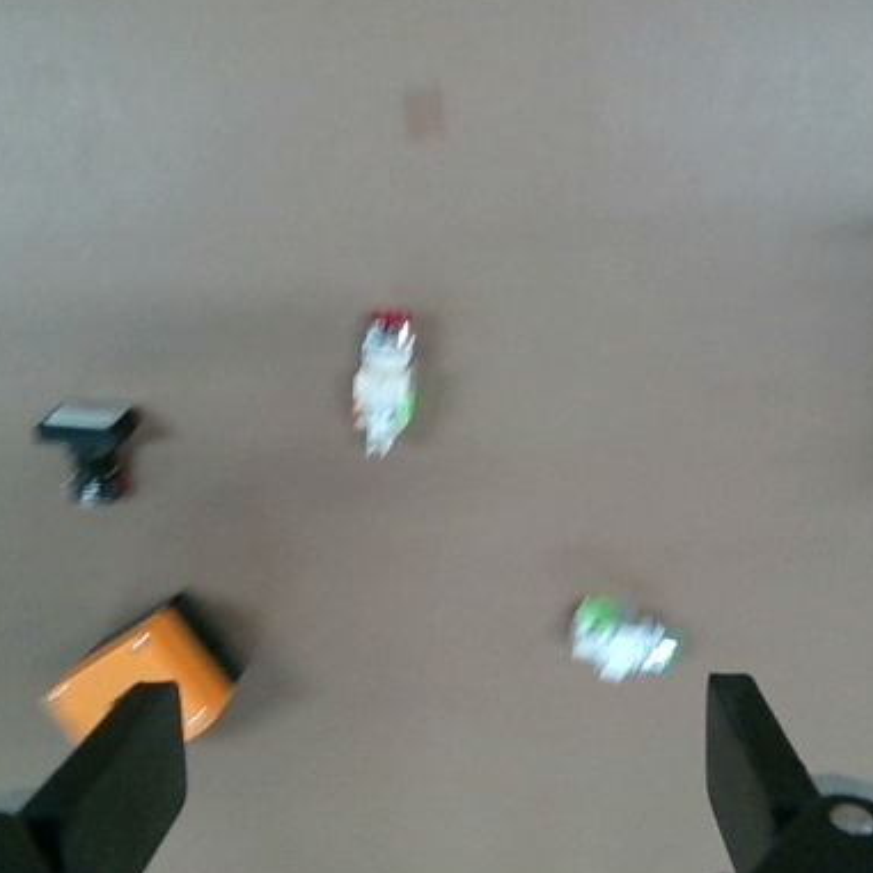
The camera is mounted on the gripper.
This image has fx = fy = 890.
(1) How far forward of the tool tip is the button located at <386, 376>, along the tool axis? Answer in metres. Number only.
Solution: 0.360
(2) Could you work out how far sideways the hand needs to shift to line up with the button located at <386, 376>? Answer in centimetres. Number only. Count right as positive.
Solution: -6.1
